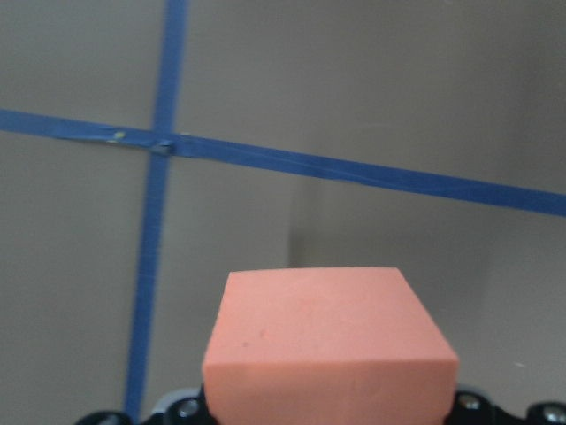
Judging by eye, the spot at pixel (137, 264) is 20 cm from the camera.
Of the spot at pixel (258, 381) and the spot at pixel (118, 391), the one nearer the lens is the spot at pixel (258, 381).
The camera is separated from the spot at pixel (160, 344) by 20 cm.
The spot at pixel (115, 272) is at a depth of 20 cm.
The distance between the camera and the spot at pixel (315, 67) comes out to 18 cm.
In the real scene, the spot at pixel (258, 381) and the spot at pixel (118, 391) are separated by 13 cm, point to point.
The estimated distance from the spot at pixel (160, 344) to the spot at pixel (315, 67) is 15 cm.
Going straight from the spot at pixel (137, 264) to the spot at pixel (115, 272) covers 1 cm.
